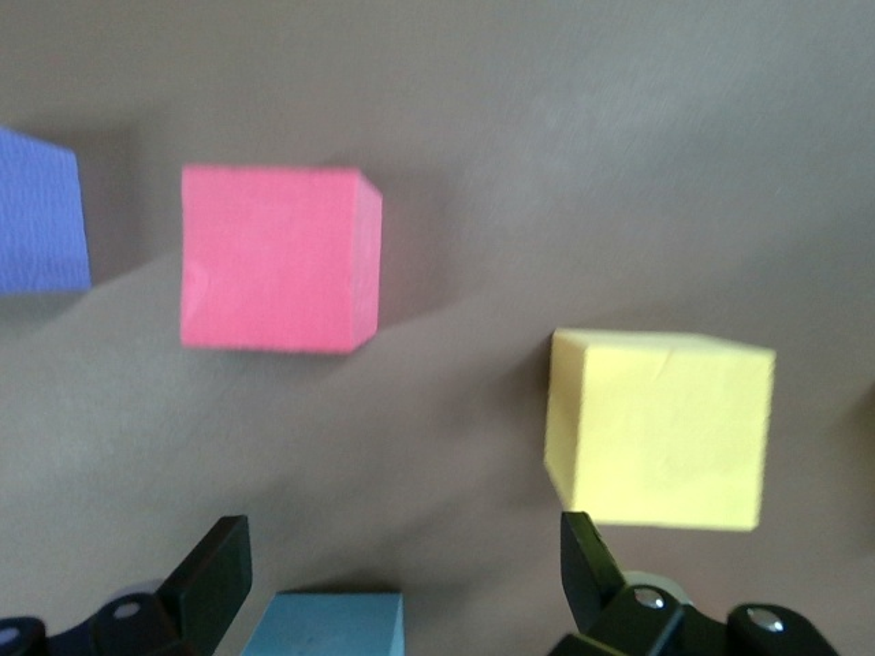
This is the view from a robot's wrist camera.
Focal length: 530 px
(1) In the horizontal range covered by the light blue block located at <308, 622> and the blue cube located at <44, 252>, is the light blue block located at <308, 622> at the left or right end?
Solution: right
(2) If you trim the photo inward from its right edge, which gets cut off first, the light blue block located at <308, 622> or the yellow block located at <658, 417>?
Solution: the yellow block
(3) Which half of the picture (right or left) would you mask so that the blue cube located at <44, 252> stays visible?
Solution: right
